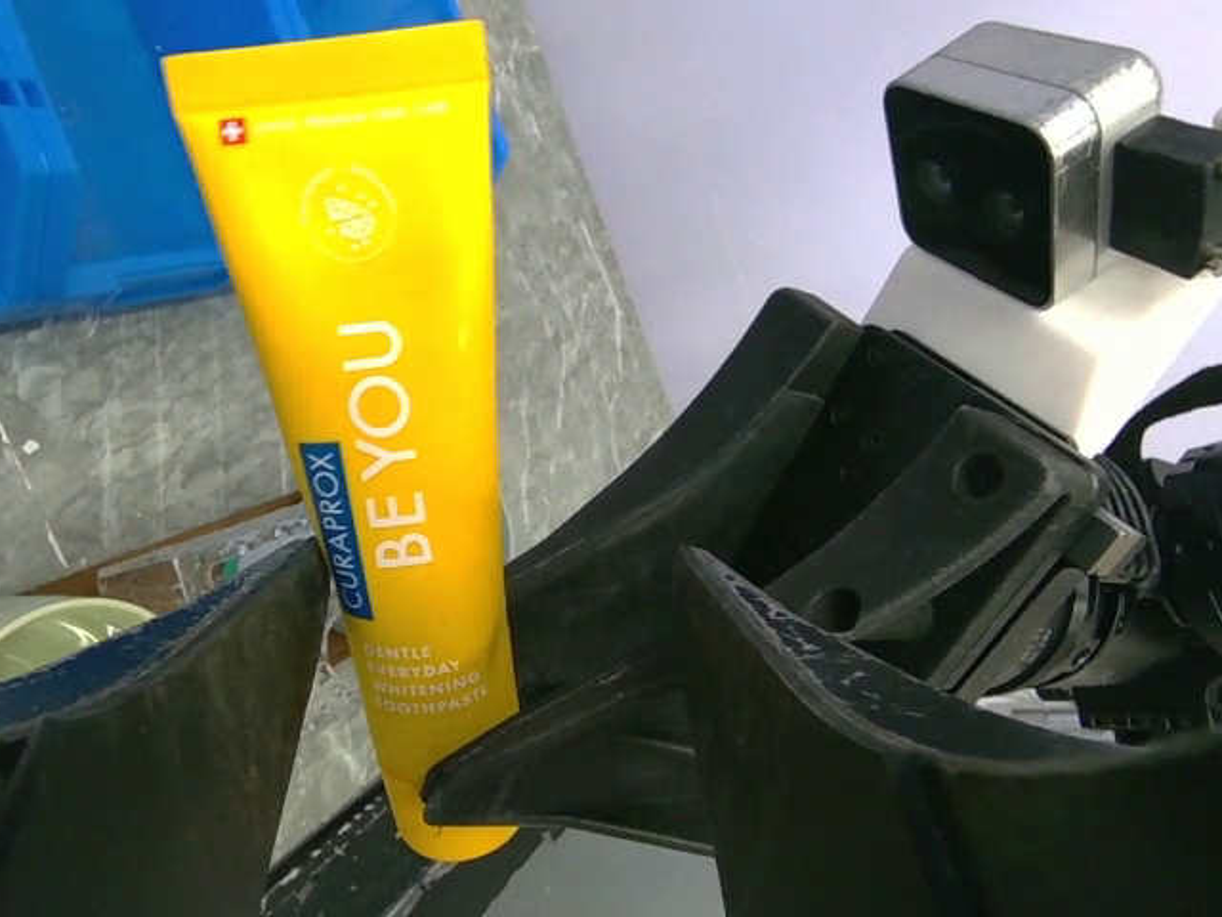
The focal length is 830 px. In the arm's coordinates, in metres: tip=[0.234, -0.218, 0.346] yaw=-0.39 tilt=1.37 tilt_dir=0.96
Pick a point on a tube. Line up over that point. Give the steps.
Tube: pixel (365, 383)
Where the gripper would land: (498, 560)
Error right in the picture: about -0.042 m
Error up in the picture: about 0.015 m
Picture right, in the arm's axes = (cos(yaw), sin(yaw)) = (cos(-0.39), sin(-0.39)) = (0.925, -0.380)
Picture up, in the arm's axes = (-sin(yaw), cos(yaw)) = (0.380, 0.925)
Move = error right * picture right + error up * picture up = -0.042 * (0.925, -0.380) + 0.015 * (0.380, 0.925) = (-0.033, 0.030) m
Target = tip + move = (0.234, -0.218) + (-0.033, 0.030) = (0.201, -0.188) m
Length of the move = sqrt((-0.033)^2 + 0.030^2) = 0.045 m
Already lined up (within 0.02 m)? 0.045 >= 0.02, so no
